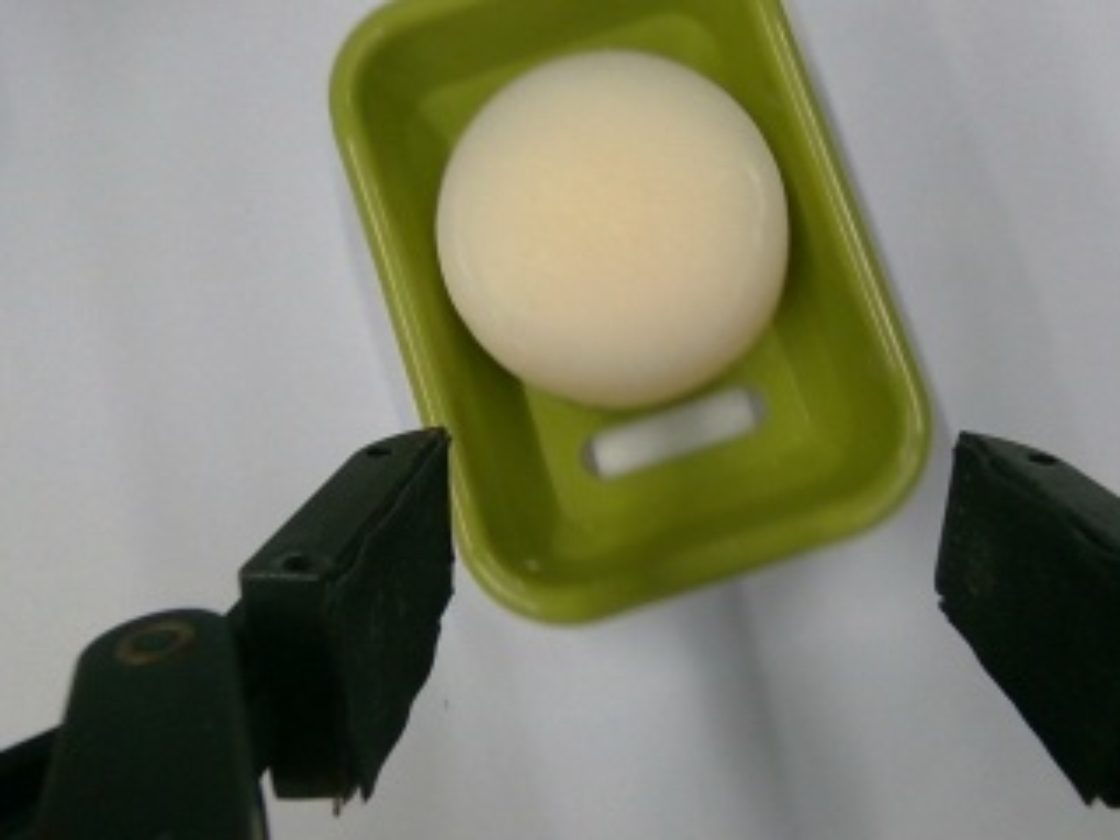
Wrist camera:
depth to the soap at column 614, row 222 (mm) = 134
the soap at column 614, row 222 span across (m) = 0.066
